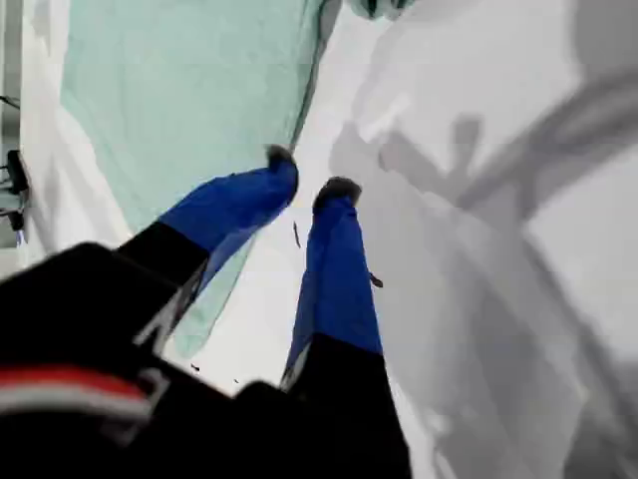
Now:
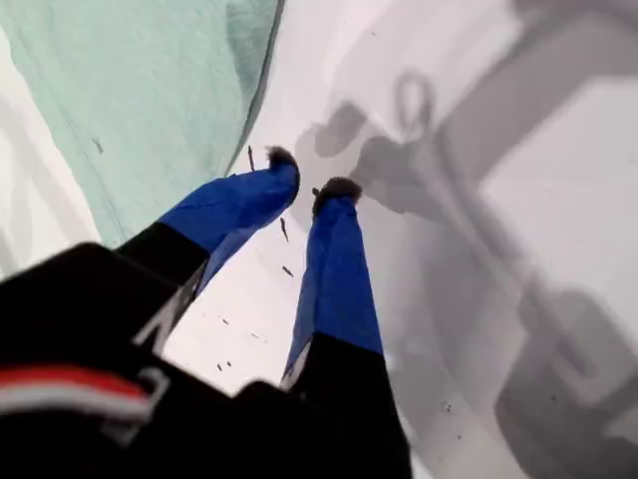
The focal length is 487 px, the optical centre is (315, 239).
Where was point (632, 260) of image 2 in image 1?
out of view
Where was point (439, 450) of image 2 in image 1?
out of view
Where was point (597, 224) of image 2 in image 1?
out of view
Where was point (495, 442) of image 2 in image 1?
out of view
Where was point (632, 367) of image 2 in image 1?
out of view
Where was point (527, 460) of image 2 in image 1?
out of view
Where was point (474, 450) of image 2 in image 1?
out of view
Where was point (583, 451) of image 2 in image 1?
out of view
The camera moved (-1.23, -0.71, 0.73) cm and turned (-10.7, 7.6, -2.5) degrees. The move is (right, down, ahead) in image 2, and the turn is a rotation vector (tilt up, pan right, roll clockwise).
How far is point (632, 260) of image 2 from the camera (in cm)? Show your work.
Same point in image 1: out of view, so can't triangulate
Depth ~ 13.1 cm
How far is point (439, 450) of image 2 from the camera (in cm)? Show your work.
Same point in image 1: out of view, so can't triangulate
Depth ~ 19.0 cm
